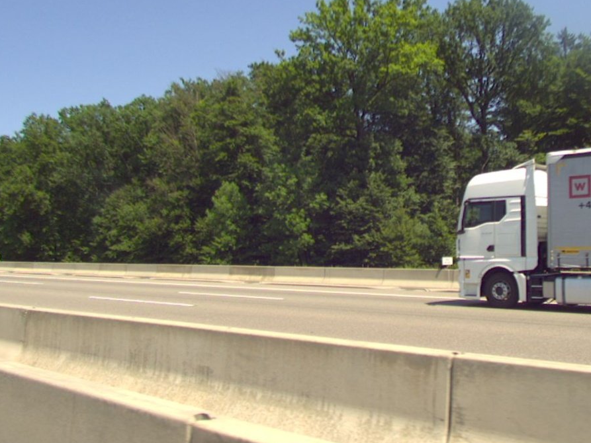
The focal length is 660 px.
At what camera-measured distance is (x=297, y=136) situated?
6164 cm

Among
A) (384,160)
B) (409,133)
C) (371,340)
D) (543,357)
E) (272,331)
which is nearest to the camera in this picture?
(543,357)

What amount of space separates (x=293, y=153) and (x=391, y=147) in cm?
900

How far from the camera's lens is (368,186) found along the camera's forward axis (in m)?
59.1

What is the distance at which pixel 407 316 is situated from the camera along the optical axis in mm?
15881

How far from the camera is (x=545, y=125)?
74100mm

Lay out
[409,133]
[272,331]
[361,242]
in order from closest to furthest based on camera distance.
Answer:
[272,331]
[361,242]
[409,133]

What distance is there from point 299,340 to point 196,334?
2.09 metres

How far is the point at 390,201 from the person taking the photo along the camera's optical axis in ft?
188

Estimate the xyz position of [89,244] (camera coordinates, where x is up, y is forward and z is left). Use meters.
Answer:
(-2.81, 81.33, 24.70)

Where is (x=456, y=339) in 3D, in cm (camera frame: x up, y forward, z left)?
(-200, 1132, -281)

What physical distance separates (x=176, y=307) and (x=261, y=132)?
5166 cm

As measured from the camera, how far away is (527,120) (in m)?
73.3

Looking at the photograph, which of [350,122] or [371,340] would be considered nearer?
[371,340]

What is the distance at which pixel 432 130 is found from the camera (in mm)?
70208

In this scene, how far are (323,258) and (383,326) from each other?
176 feet

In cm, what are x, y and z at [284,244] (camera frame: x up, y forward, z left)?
(-202, 5977, 93)

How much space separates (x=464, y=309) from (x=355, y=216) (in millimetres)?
39335

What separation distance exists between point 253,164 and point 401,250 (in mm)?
22375

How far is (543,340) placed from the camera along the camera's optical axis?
36.5 feet

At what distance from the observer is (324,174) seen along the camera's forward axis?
60.5m

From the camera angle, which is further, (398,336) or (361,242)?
(361,242)

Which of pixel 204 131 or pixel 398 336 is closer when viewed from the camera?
pixel 398 336
